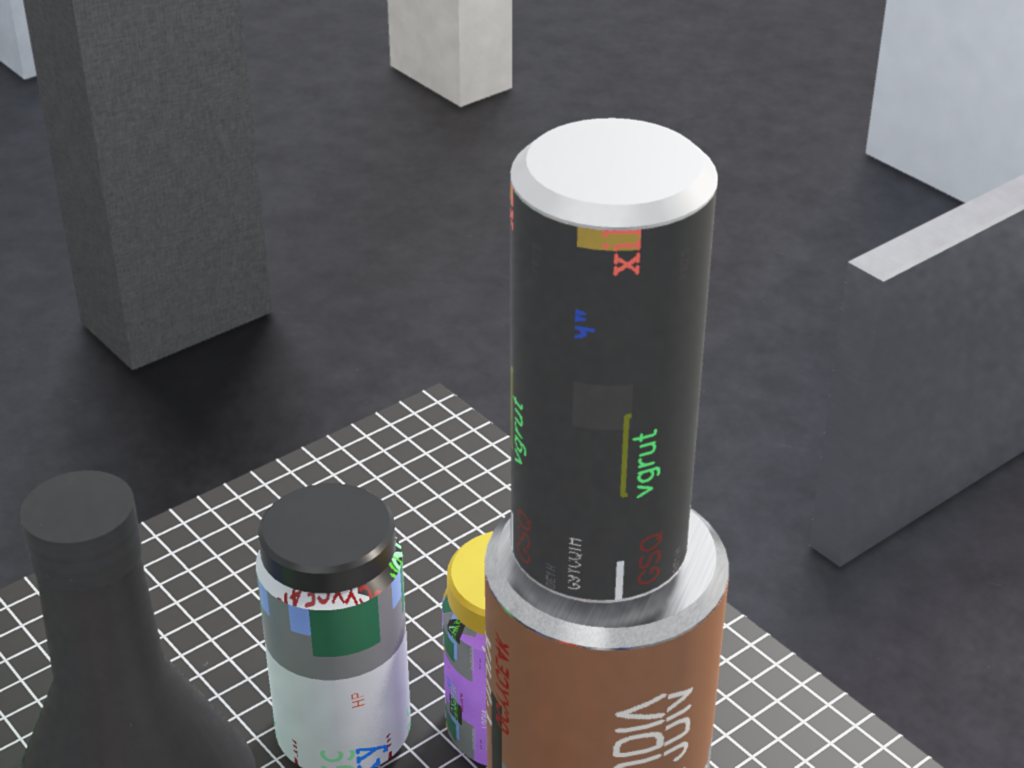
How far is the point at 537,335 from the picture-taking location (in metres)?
0.449

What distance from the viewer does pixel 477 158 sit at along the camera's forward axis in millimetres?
3033

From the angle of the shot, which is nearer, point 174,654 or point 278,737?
point 278,737

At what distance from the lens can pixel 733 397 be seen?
2466mm

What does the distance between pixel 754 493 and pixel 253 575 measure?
1487mm

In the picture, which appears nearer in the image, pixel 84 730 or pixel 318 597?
pixel 84 730

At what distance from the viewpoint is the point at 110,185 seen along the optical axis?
2.338 m

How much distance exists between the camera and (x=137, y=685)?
486 mm

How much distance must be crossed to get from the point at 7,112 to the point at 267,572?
2.657 meters

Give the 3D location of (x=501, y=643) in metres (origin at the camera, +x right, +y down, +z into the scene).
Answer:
(-0.003, 0.078, 0.515)

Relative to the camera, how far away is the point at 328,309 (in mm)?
2649

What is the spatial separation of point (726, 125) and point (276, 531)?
2.524 metres

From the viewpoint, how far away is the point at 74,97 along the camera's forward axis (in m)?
2.289

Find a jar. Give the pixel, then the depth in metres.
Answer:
[334, 626], 0.711 metres

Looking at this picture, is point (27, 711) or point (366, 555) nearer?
point (366, 555)

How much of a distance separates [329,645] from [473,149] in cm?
240.1

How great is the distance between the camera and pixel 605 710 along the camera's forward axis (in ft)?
1.660

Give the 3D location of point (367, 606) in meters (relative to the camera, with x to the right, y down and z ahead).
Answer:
(-0.060, 0.092, 0.712)
